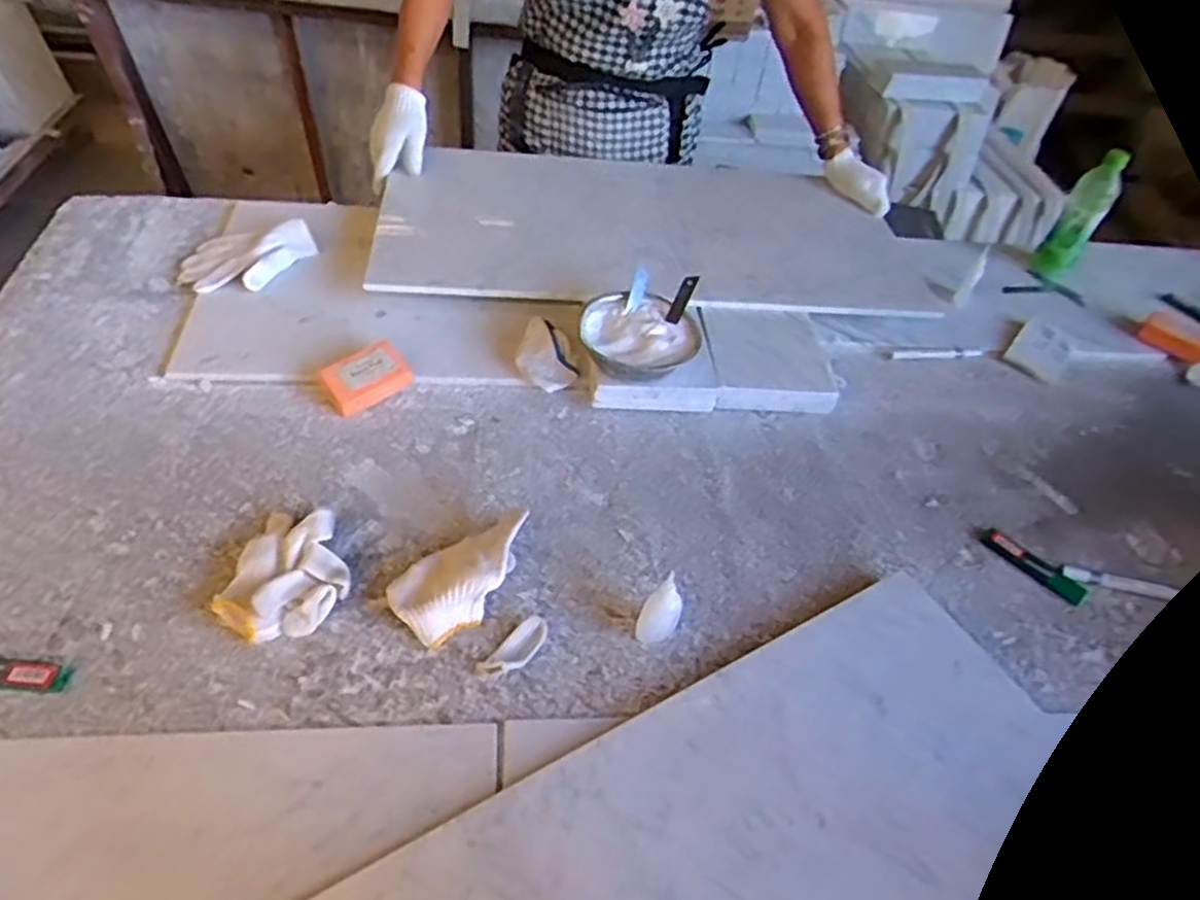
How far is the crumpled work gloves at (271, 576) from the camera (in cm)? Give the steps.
Endpoints: (214, 595), (348, 594)
Real size ≈ 12.4 cm
Apparent size = √((348 − 214)² + (595 − 594)²) = 134 px
Focal length ≈ 760 px
Depth = focal length × real size ÷ apparent size = 760 × 12.4 ÷ 134 = 70.3 cm
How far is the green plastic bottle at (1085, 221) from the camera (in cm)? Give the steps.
Endpoints: (1121, 149), (1043, 277)
Real size ≈ 21.0 cm
Apparent size = √((1121 − 1043)² + (277 − 149)²) = 150 px
Depth = focal length × real size ÷ apparent size = 760 × 21.0 ÷ 150 = 106.4 cm
